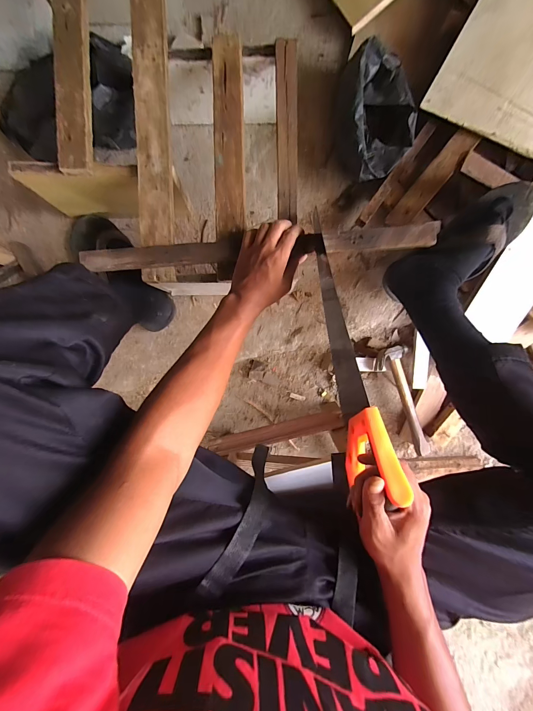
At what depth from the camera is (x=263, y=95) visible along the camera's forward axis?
57.0 centimetres

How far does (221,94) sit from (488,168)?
46.1cm

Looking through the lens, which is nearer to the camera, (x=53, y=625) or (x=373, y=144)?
(x=53, y=625)

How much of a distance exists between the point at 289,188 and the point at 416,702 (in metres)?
0.59

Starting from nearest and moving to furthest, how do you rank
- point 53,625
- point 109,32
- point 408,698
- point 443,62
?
point 53,625
point 408,698
point 443,62
point 109,32

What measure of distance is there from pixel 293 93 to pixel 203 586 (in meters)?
0.66

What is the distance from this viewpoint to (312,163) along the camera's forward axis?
0.65 metres

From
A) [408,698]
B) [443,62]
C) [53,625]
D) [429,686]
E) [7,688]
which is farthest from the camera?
[443,62]

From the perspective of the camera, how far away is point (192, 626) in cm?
25.5

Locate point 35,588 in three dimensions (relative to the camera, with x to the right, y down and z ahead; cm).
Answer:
(-13.0, 13.1, 17.4)

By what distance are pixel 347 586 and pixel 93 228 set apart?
2.428ft

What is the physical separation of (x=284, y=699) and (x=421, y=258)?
609 millimetres

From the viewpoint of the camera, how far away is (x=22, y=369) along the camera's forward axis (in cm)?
24.3

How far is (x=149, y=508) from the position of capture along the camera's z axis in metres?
0.24

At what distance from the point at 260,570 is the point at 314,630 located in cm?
7.7

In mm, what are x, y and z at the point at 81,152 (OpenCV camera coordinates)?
(-289, -317, 483)

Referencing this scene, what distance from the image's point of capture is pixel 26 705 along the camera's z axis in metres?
0.14

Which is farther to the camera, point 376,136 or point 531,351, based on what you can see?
point 531,351

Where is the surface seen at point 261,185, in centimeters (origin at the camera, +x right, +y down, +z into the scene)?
(-1.0, -35.8, 65.1)

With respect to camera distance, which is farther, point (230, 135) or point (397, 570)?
point (230, 135)

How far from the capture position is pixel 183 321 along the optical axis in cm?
67.6

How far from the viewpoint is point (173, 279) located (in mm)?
508

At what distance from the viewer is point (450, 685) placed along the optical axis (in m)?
0.30
